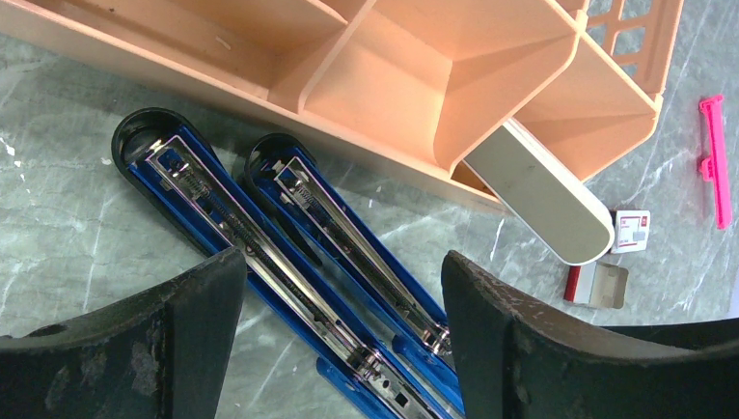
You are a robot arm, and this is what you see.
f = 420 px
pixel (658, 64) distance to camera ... 20.7 centimetres
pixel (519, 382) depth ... 7.9 centimetres
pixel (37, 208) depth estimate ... 13.6 centimetres
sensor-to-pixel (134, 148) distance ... 14.5 centimetres
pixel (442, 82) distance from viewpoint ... 20.1 centimetres
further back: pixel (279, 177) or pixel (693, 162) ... pixel (693, 162)
